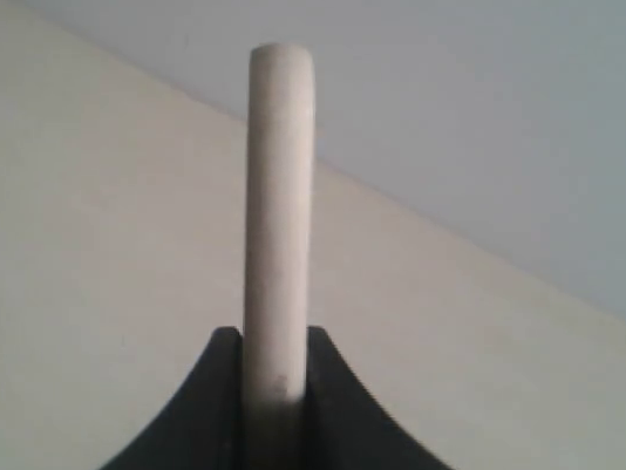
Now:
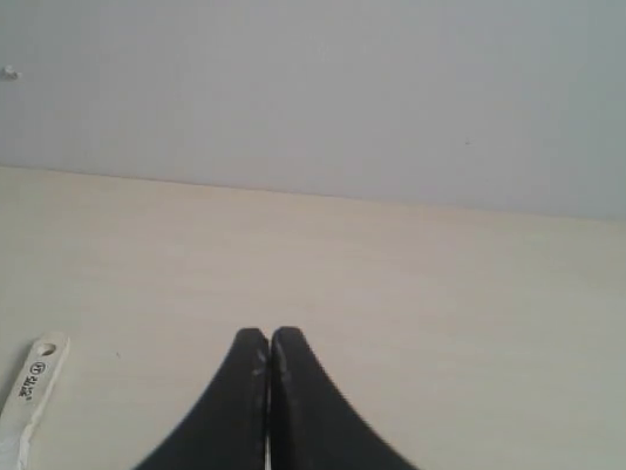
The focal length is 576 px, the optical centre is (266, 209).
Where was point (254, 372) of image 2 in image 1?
on the gripper
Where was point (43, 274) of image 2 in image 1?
[105, 320]
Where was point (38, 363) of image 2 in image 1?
out of view
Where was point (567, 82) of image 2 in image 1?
out of view
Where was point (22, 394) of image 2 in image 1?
out of view
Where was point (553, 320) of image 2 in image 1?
out of view
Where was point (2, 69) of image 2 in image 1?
out of view
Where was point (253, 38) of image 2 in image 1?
[523, 20]
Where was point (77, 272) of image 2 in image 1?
[156, 328]
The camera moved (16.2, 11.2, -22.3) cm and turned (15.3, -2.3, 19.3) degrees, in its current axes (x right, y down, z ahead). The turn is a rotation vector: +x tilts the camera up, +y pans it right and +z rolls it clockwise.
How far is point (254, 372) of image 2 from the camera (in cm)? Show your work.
Same point in image 1: it moves with the camera, so can't triangulate
Depth ≈ 9.6 cm
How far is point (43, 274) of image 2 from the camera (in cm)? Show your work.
Same point in image 1: (105, 320)
Lens distortion: small
Without the rotation = (105, 320) rotated by (-15.3, 2.3, -19.3) degrees = (191, 538)
Disparity in y = 538 - 274 = 264 px
Pixels from centre = 538 - 209 = 329 px
Depth = (focal length * move down - pixels from centre * move ahead) / disparity = (576 * 11.2 - 329 * (-22.3)) / 264 = (6451.2 - (-7336.7)) / 264 = 13787.9 / 264 = 52.2 cm
